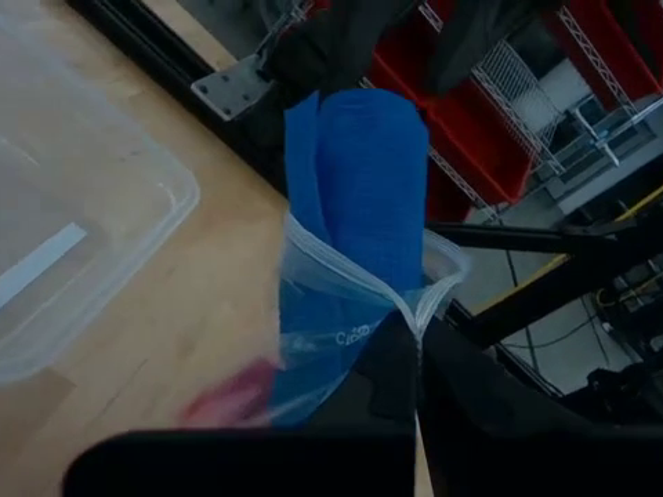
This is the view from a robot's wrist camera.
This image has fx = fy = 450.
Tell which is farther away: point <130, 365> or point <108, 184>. Point <108, 184>.
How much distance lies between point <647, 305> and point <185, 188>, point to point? 5.436m.
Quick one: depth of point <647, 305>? 4.438m.
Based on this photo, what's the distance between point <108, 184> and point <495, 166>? 1.803m.
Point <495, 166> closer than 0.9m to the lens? Nope.
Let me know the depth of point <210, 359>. 0.321m.
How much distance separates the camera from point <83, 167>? 0.343m.
